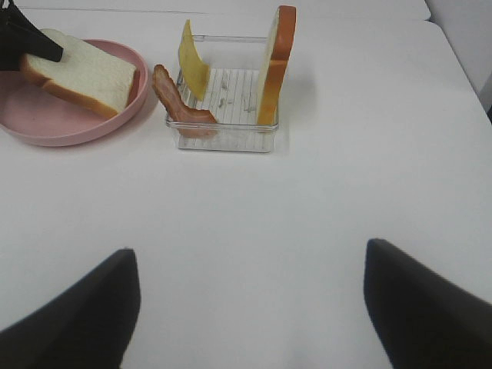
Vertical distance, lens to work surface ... 35 cm
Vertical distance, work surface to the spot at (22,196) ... 0 cm
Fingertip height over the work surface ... 24 cm
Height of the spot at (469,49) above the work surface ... 3 cm
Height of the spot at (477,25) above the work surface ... 6 cm
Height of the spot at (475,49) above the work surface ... 4 cm
